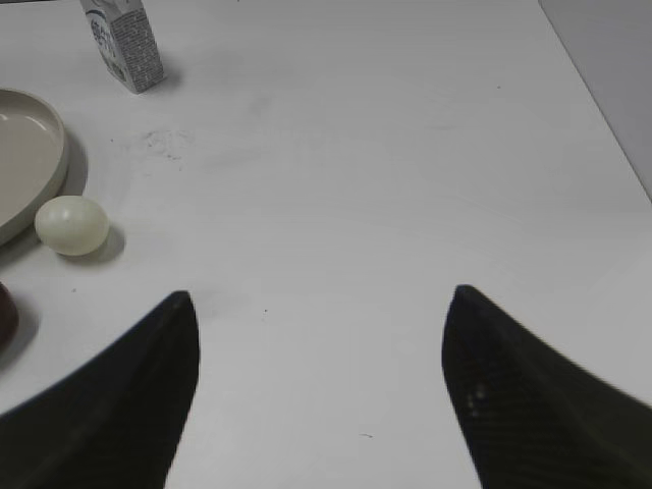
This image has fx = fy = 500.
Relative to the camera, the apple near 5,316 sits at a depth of 13.8 in.
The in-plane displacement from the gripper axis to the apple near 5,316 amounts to 8.6 in left and 5.1 in down.
